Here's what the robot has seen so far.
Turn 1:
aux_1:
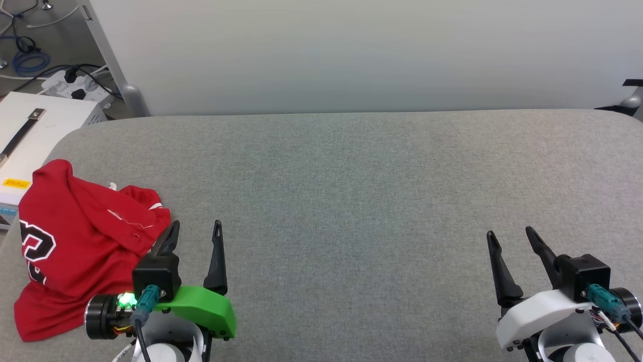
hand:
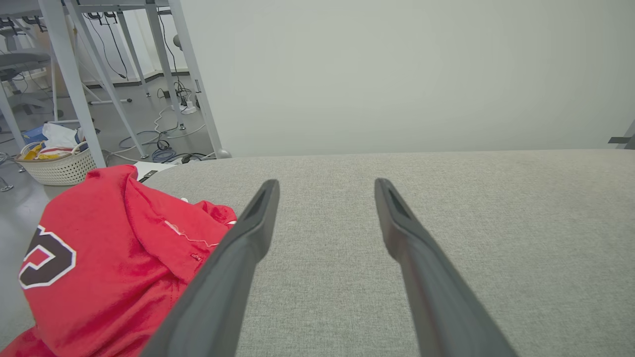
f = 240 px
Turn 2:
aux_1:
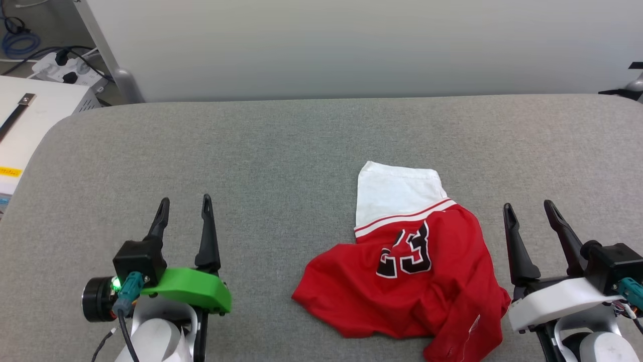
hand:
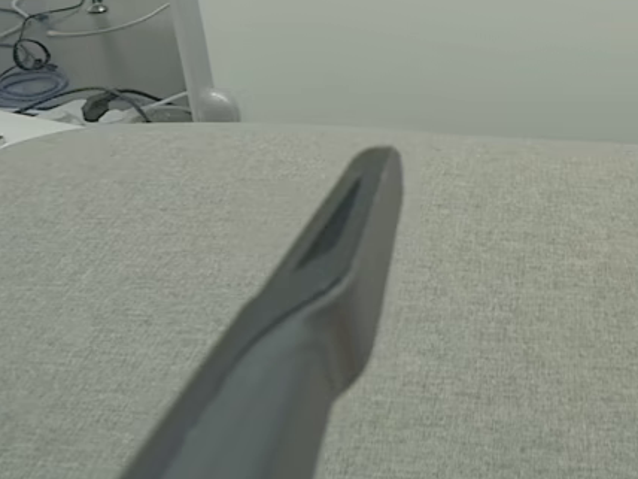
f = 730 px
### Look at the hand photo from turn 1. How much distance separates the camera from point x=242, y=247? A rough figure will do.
Approximately 7 centimetres.

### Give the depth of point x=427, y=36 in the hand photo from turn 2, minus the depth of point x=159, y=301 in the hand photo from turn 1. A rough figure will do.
45 centimetres.

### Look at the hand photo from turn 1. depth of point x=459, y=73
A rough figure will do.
Approximately 57 centimetres.

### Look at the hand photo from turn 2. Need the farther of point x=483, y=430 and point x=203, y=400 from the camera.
Point x=483, y=430.

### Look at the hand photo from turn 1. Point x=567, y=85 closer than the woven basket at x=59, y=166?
Yep.

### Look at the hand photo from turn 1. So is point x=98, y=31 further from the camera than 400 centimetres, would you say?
Nope.

